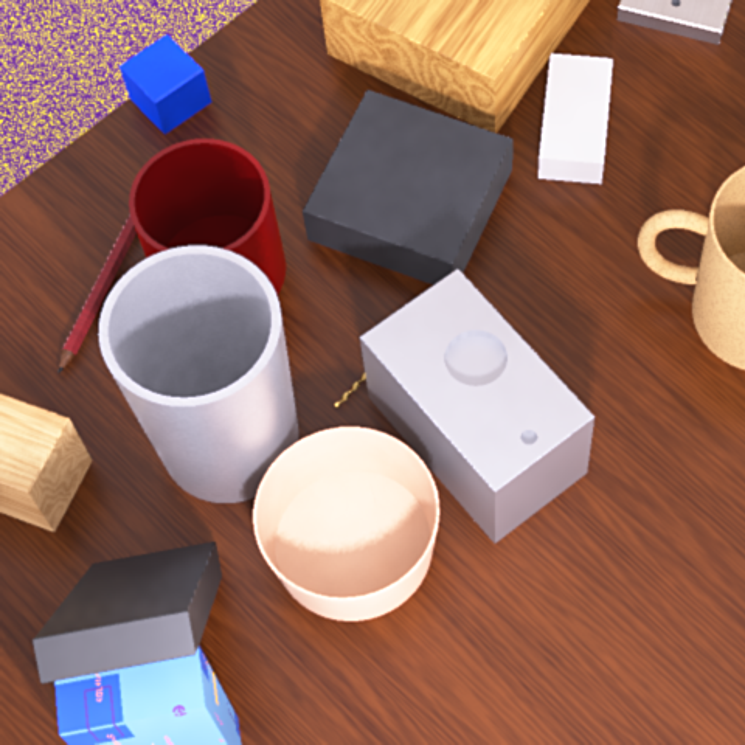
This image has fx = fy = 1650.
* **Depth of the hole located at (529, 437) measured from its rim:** 5 millimetres
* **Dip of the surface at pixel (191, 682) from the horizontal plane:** 0°
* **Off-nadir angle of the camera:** 27°
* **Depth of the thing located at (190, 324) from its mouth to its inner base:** 138 millimetres
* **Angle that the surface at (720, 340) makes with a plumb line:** 1°
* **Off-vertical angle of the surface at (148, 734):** 0°
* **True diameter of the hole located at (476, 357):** 35 millimetres
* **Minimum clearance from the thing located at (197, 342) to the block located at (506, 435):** 41 millimetres
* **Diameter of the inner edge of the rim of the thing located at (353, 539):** 98 millimetres
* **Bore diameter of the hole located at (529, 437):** 9 millimetres
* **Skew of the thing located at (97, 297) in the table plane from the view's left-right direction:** 70°
